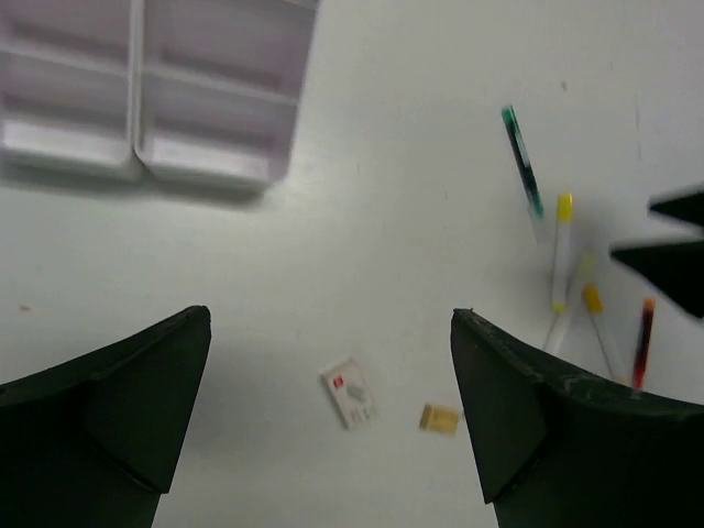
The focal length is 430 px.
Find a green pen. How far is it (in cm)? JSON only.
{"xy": [507, 112], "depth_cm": 42.7}
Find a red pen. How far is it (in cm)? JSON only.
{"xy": [649, 307], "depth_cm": 50.0}
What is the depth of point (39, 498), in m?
0.070
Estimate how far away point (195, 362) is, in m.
0.137
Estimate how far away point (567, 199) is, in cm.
45.3
